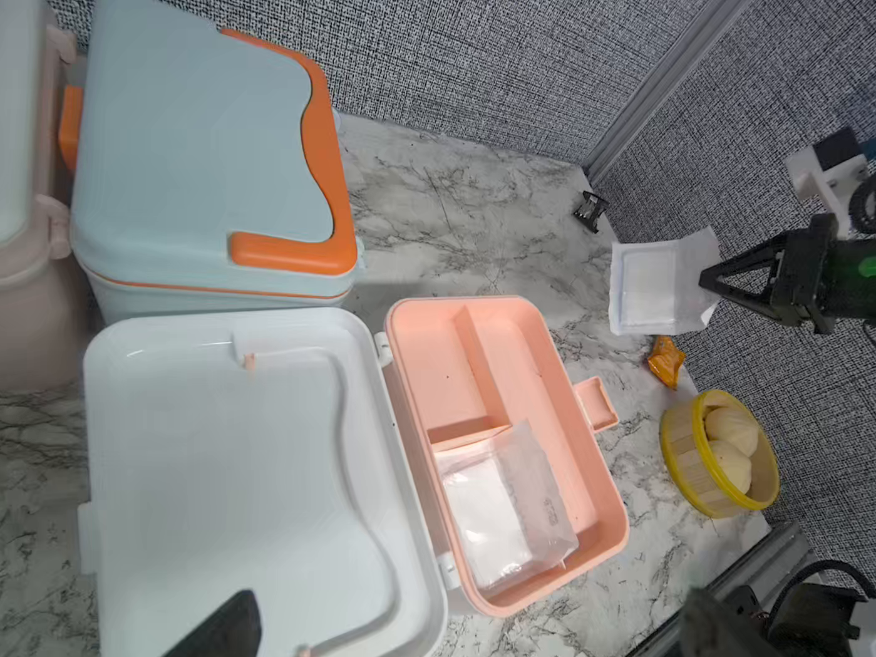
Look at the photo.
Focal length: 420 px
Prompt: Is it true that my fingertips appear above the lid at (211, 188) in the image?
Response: no

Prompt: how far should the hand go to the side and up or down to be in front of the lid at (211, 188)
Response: left: 14.9 centimetres, then up: 6.6 centimetres

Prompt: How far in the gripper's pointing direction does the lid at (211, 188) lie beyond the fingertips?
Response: approximately 20.9 centimetres

